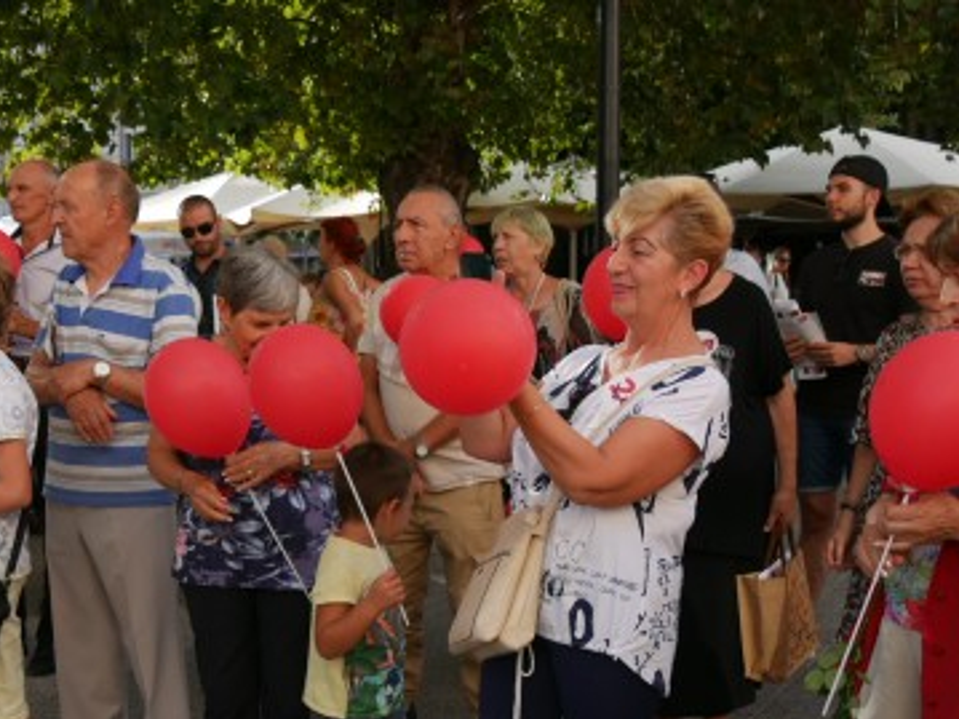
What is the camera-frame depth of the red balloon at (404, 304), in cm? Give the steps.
Edge pixels: (435, 276), (388, 337)
Physical size across the view ≈ 24.4 cm
Apparent size = √((435 − 388)² + (337 − 276)²) = 77 px
Focal length ≈ 1470 px
Distance = focal length × physical size ÷ apparent size = 1470 × 24.4 ÷ 77 = 465.8 cm
